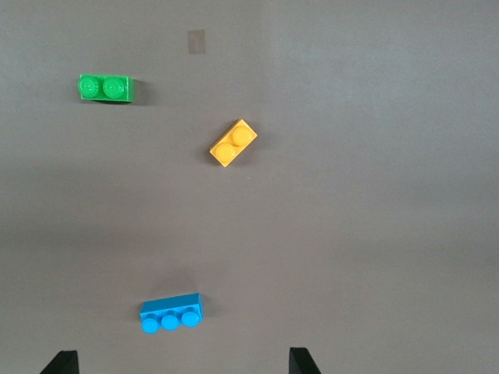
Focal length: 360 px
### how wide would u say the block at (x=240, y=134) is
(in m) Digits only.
0.032

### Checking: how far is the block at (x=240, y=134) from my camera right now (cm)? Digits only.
47.8

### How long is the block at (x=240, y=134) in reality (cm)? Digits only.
6.2

